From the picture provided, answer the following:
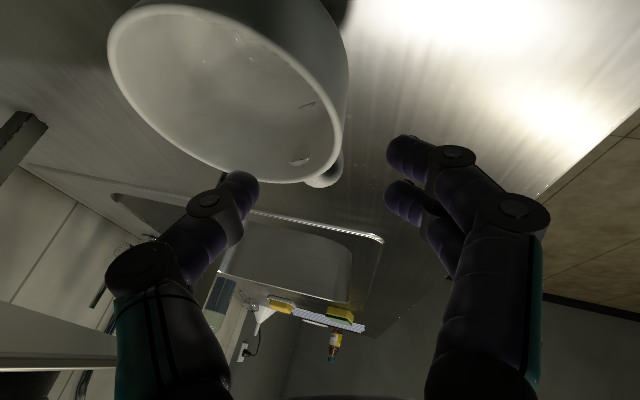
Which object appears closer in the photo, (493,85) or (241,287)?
(493,85)

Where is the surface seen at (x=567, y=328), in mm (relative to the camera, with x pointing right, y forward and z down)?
(2212, 2777, 1148)

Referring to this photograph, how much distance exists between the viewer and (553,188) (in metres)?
1.593

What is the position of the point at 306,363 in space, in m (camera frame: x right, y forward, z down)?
(-0.122, 2.809, 1.478)

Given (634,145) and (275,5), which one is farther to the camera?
(634,145)

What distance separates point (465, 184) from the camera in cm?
6.6

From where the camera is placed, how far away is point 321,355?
283.0 cm

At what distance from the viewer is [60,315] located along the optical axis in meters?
0.560

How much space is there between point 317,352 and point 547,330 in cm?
207.3

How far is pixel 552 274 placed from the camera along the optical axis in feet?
8.270

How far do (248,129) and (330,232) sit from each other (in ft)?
0.721

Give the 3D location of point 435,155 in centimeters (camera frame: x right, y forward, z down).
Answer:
(2.8, 7.5, -1.1)

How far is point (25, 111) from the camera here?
0.294 meters

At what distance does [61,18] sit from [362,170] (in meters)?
0.208

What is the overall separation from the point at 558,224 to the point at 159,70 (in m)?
2.306

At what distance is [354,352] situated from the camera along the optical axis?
9.254 feet

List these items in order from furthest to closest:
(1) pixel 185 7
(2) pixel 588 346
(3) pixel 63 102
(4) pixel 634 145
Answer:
1. (2) pixel 588 346
2. (4) pixel 634 145
3. (3) pixel 63 102
4. (1) pixel 185 7

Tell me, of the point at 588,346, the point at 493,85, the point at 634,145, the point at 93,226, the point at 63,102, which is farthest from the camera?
the point at 588,346

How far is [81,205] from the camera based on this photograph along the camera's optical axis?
0.560m

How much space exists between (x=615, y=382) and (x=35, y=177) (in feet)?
12.721

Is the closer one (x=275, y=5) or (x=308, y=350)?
(x=275, y=5)

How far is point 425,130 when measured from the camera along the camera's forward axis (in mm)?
184

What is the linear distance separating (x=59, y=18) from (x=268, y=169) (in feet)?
0.508
